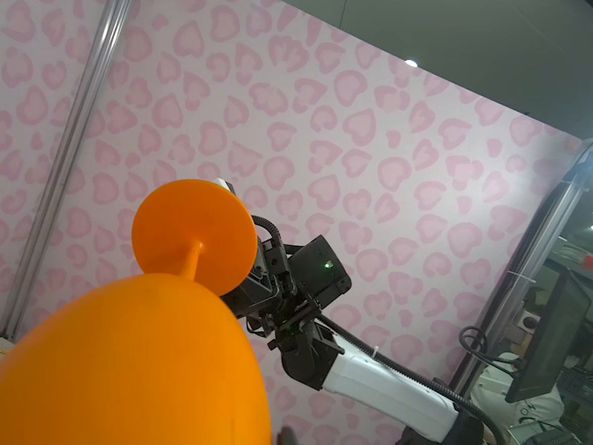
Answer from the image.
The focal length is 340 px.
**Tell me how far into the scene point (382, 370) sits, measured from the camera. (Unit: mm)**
About 423 mm from the camera.

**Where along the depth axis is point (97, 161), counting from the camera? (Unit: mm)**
Approximately 783 mm.

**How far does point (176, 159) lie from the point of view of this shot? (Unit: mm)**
It's about 785 mm away.

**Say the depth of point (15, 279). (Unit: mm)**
Roughly 759 mm.

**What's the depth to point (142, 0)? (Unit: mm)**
About 769 mm from the camera.

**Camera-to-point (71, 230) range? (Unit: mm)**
Somewhere near 788 mm.

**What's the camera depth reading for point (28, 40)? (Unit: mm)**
It's roughly 602 mm from the lens.

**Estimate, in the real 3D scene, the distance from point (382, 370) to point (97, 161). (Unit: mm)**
The distance is about 752 mm.

